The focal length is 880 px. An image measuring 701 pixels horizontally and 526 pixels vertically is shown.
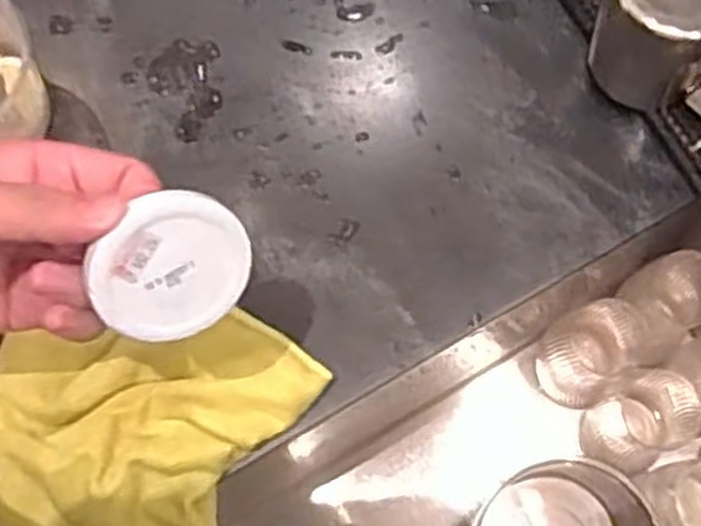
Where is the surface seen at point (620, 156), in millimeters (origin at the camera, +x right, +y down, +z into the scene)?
(175, -69, 554)

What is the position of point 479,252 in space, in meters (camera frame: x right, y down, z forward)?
(0.080, -0.006, 0.539)

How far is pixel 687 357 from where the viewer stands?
0.72 metres

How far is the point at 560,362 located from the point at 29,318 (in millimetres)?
538

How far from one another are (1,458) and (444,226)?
269mm

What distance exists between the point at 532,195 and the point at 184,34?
0.24m

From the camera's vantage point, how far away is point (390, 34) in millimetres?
590

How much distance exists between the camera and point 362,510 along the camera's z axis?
0.80m

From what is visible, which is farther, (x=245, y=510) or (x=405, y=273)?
(x=245, y=510)

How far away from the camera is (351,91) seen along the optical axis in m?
0.58

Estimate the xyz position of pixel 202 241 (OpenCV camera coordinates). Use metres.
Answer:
(-0.058, -0.009, 0.376)

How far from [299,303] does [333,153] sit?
0.10 metres

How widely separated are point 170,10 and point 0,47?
0.334 feet

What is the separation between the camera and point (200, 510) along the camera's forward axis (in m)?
0.49

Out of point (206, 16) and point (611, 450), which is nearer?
point (206, 16)

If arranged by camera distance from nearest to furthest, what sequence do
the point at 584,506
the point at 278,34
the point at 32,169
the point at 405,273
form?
1. the point at 32,169
2. the point at 405,273
3. the point at 278,34
4. the point at 584,506

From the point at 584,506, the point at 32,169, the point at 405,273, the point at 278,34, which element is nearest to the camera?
the point at 32,169

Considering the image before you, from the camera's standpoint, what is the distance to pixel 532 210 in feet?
1.79

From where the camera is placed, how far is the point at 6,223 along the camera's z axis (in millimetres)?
349

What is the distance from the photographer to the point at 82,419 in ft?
1.61

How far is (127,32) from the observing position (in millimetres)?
595

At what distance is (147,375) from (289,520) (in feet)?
1.15

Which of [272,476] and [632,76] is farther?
[272,476]
